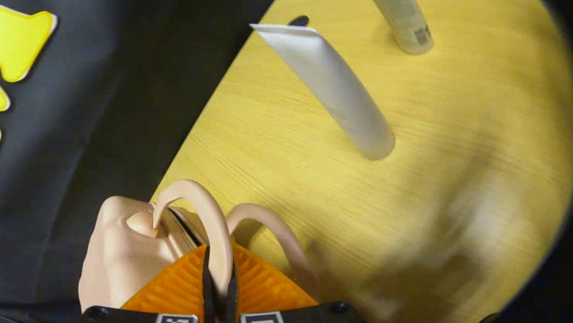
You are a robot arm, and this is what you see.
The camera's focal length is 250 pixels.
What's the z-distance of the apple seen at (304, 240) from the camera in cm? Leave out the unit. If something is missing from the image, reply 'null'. null
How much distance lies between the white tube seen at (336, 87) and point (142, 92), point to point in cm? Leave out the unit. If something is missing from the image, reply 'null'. 31.5
